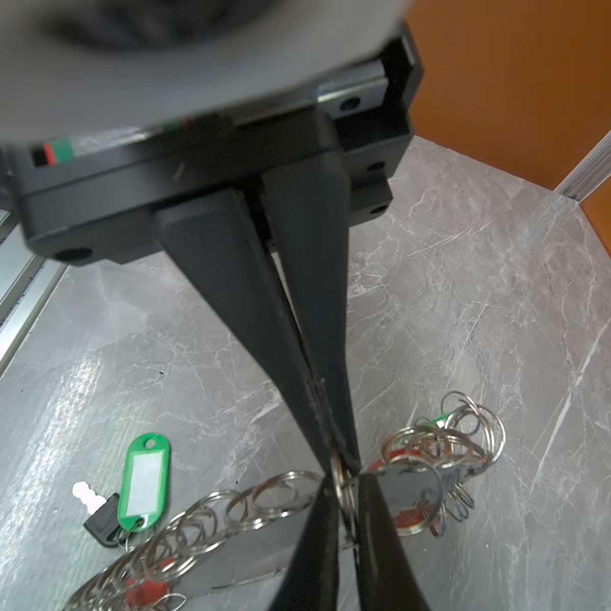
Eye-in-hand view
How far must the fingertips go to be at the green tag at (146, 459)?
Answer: Approximately 6.4 inches.
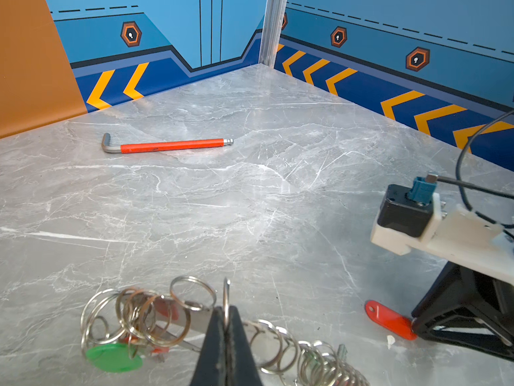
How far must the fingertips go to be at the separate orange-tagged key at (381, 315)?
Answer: Approximately 9.1 inches.
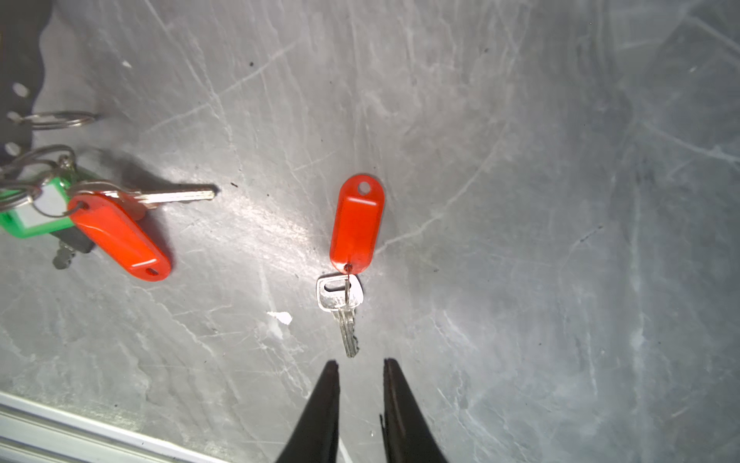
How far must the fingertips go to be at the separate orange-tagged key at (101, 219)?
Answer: Approximately 4.9 inches.
